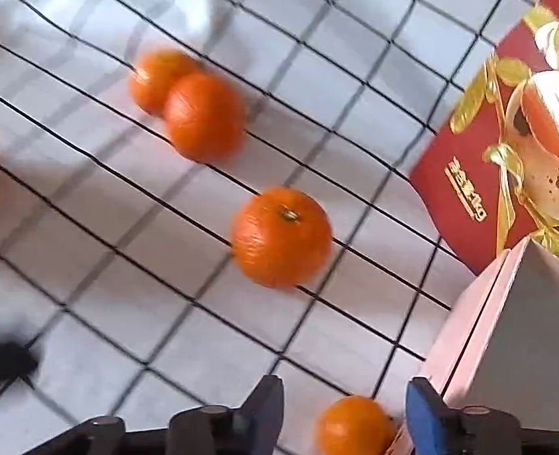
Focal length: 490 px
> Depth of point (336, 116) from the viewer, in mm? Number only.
308
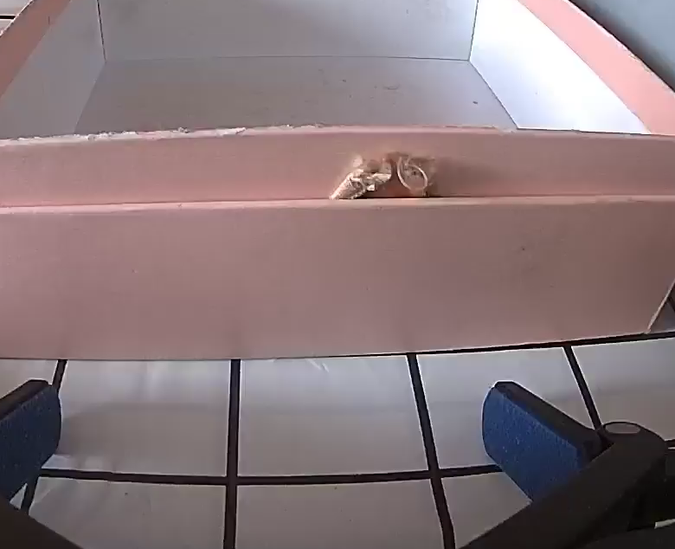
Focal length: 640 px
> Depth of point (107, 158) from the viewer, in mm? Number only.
127
